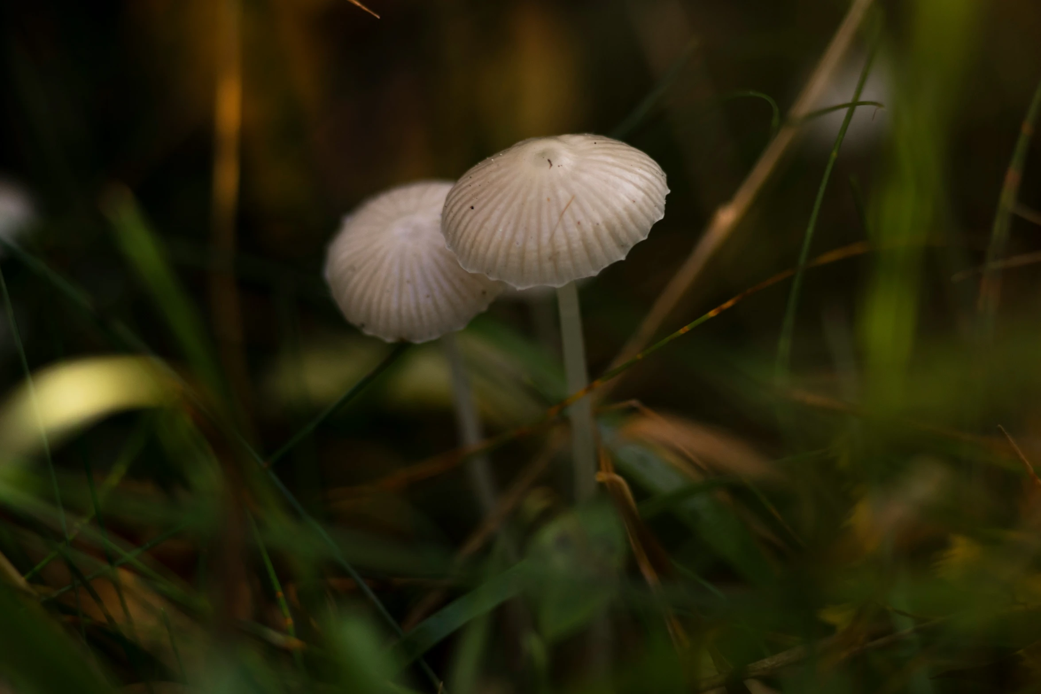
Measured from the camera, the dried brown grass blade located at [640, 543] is 95 millimeters away.
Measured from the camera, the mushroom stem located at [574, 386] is 107 millimeters away.
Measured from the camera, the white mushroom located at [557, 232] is 88 millimeters away.
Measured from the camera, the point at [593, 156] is 90 millimeters away.
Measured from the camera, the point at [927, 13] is 110 millimeters away.
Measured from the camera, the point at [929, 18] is 110 millimeters away.
